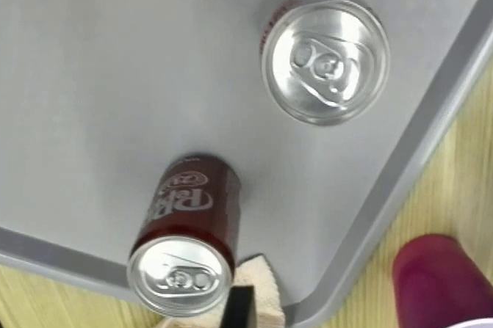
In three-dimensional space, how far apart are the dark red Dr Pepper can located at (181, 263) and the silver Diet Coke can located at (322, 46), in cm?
12.8

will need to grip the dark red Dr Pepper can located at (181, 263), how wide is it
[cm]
4.9

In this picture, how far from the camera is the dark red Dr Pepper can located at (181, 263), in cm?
27.8

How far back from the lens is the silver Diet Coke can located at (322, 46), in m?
0.222

